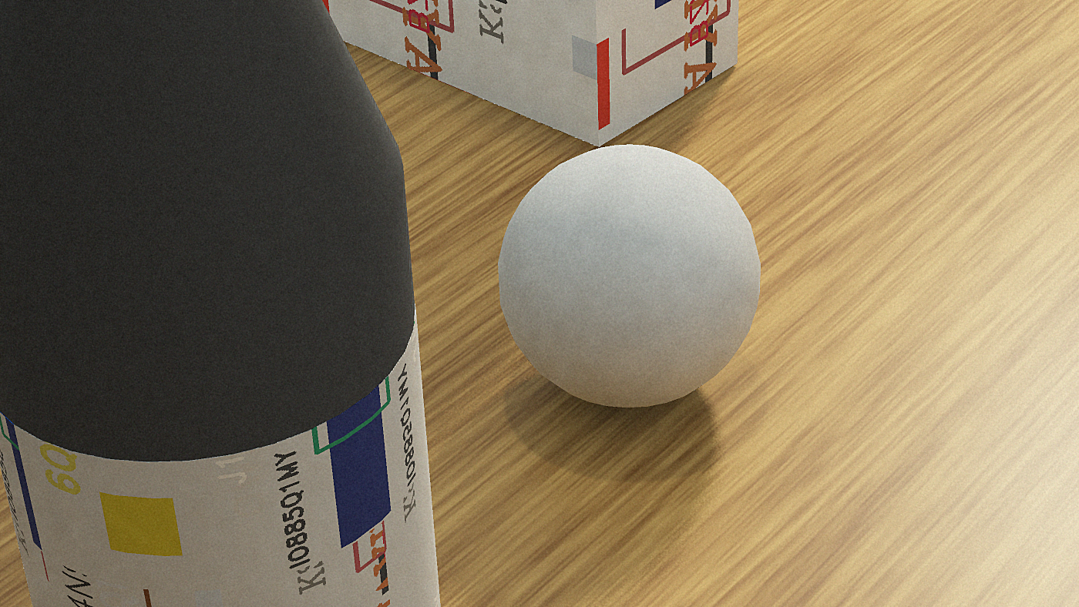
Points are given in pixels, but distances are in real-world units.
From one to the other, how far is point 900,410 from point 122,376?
23.7cm

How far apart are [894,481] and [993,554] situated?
29 mm

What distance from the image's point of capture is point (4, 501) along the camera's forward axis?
0.437 m

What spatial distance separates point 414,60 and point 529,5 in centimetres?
5.6

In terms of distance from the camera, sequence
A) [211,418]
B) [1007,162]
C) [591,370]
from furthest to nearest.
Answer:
[1007,162] → [591,370] → [211,418]

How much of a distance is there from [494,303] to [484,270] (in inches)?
0.56

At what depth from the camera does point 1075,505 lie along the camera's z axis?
0.424 metres

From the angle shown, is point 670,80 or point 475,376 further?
point 670,80

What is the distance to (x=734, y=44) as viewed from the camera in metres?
0.580

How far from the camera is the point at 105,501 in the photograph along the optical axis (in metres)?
0.266

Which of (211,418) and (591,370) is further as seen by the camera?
(591,370)

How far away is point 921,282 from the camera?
0.492 metres

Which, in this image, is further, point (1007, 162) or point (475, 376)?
point (1007, 162)

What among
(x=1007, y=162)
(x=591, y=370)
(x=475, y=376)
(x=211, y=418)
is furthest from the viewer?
(x=1007, y=162)

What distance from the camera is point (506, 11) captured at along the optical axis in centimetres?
54.9

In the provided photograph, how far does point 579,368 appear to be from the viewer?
16.94 inches

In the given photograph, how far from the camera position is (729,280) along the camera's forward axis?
0.427 m

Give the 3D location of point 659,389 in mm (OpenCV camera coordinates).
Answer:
(25, 18, 433)

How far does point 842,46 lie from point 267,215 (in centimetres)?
36.9

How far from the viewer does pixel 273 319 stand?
25.4cm

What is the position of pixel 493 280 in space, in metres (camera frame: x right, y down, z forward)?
(-0.011, -0.005, 0.499)

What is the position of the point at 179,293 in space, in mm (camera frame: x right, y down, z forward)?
(-43, -1, 248)

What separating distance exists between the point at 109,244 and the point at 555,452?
8.22 inches
